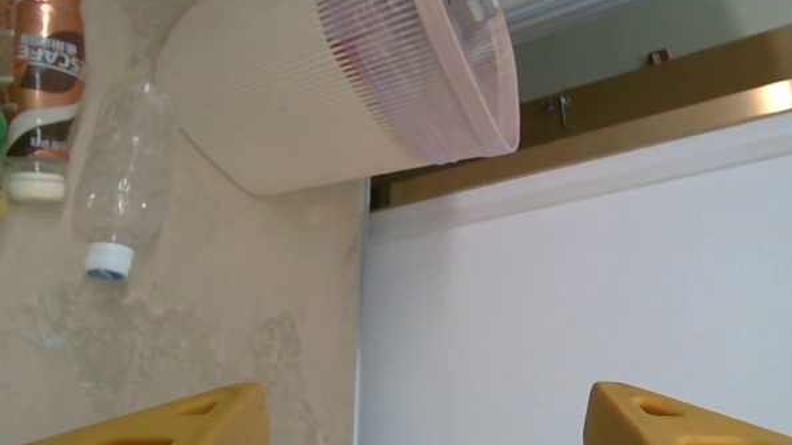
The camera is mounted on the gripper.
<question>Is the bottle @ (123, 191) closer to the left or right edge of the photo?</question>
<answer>left</answer>
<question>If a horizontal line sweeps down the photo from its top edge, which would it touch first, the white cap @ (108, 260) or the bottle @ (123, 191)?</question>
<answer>the bottle</answer>
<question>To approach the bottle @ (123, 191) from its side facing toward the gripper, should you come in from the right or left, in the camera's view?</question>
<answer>right</answer>
